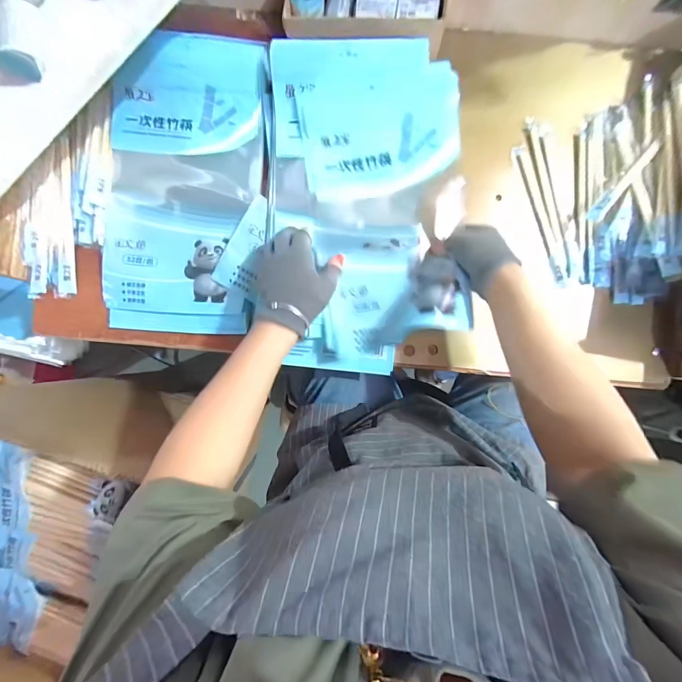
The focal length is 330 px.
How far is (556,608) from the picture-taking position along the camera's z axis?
0.171 meters

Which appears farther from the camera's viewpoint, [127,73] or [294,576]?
[127,73]

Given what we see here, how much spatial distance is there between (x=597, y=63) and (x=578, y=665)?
680 millimetres

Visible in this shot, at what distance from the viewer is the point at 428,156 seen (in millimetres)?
433

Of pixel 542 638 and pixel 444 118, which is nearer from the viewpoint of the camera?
pixel 542 638

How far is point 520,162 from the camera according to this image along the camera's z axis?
18.40 inches

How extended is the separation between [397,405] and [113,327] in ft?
1.383

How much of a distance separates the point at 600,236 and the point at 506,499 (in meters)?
0.424

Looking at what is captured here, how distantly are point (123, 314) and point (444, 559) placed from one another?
47.5cm

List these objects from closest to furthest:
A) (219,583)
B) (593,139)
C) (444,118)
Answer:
(219,583)
(444,118)
(593,139)

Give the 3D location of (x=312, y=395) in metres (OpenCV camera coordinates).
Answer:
(-0.045, 0.086, 0.518)

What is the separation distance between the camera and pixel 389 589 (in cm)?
18.4

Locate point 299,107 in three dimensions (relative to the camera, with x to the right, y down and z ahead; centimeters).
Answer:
(-5.5, -30.7, 42.9)

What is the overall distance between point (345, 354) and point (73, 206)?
0.416 metres

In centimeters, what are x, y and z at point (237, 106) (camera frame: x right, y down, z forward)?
(-14.3, -32.5, 45.2)

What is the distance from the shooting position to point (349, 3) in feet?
1.397

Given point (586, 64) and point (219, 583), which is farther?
point (586, 64)

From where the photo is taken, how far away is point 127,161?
0.453 m

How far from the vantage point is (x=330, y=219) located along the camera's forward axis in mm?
449

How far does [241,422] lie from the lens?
0.322 m

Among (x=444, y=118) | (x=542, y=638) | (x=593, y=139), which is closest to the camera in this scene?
(x=542, y=638)

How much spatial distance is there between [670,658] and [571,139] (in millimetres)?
566

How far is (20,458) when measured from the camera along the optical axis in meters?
0.531
